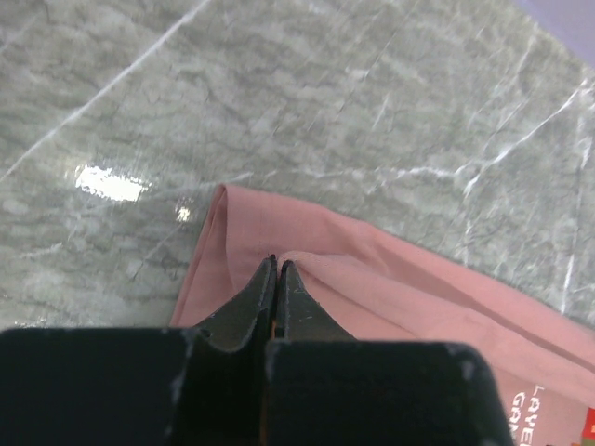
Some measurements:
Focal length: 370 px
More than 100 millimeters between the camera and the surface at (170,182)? Yes
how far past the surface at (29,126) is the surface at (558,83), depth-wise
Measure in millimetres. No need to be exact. ~138 millimeters
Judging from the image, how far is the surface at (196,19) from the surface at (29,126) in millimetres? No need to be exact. ~103 millimeters
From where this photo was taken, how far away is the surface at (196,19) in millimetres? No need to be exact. ~200 millimeters
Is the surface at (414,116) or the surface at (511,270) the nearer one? The surface at (414,116)
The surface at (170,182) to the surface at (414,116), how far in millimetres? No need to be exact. ~171 millimeters
